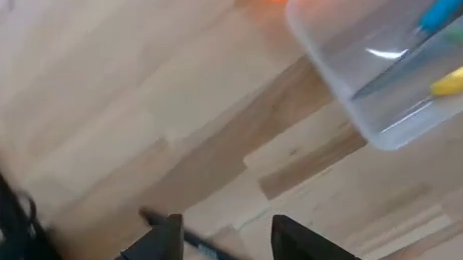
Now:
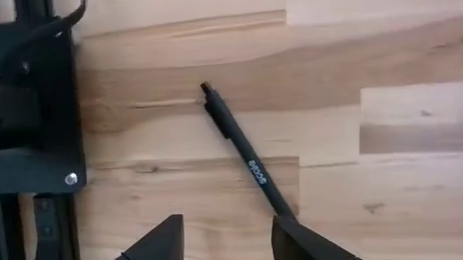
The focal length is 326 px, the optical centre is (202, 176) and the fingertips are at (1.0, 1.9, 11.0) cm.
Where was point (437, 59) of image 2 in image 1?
[281, 111]
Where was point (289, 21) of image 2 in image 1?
[170, 143]
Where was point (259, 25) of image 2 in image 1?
[153, 155]
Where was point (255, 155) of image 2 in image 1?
[200, 239]
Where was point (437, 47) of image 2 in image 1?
[272, 106]
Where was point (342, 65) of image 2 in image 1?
[221, 150]
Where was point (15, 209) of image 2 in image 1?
out of view
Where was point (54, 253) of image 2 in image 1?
out of view
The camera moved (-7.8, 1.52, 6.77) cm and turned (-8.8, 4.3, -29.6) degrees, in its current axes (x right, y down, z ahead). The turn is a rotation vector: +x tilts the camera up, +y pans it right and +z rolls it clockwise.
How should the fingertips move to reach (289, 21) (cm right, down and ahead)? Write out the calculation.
Same point in image 1: (170, 143)
Lens distortion: small
Without the rotation = (170, 143) rotated by (8.8, -4.3, 29.6) degrees = (179, 74)
Disparity in x = 179 - 289 = -110 px
Pixels from centre = 179 - 202 = -23 px
Depth = (focal length * move right - pixels from centre * move ahead) / disparity = (326 * (-7.8) - (-23) * 6.77) / (-110) = (-2542.8 - (-155.71)) / (-110) = -2387.09 / (-110) = 21.7 cm
Right of the camera = (x - centre x) * depth / focal length = (289 - 202) * 21.7 / 326 = 5.8 cm
Down from the camera = (y - centre y) * depth / focal length = (21 - 176) * 21.7 / 326 = -10.3 cm
From the fingertips = (right, down, depth) - fingertips = (5.8, -10.3, 21.7) - (1.0, 1.9, 11.0) = (4.8, -12.2, 10.7) cm
Would closing now pinch that exact spot? no
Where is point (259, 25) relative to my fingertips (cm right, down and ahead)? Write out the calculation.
Same point in image 1: (153, 155)
Lens distortion: small
Without the rotation = (153, 155) rotated by (8.8, -4.3, 29.6) degrees = (158, 76)
Disparity in x = 158 - 259 = -101 px
Pixels from centre = 158 - 202 = -44 px
Depth = (focal length * move right - pixels from centre * move ahead) / disparity = (326 * (-7.8) - (-44) * 6.77) / (-101) = (-2542.8 - (-297.88)) / (-101) = -2244.92 / (-101) = 22.2 cm
Right of the camera = (x - centre x) * depth / focal length = (259 - 202) * 22.2 / 326 = 3.9 cm
Down from the camera = (y - centre y) * depth / focal length = (25 - 176) * 22.2 / 326 = -10.3 cm
From the fingertips = (right, down, depth) - fingertips = (3.9, -10.3, 22.2) - (1.0, 1.9, 11.0) = (2.9, -12.2, 11.2) cm
Would closing now pinch that exact spot? no
